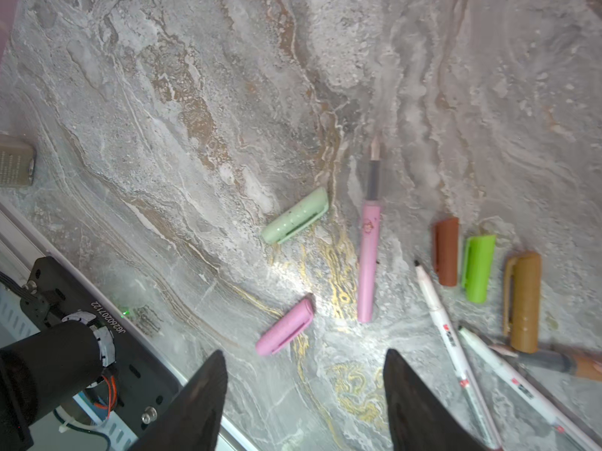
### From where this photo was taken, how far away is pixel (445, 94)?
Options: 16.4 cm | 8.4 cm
16.4 cm

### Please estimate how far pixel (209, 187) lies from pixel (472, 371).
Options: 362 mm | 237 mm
237 mm

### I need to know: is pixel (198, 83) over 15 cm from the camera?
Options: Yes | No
Yes

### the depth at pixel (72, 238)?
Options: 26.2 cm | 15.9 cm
26.2 cm

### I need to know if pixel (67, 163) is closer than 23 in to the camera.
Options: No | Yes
Yes

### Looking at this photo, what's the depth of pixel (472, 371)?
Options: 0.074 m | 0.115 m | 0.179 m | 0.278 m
0.179 m

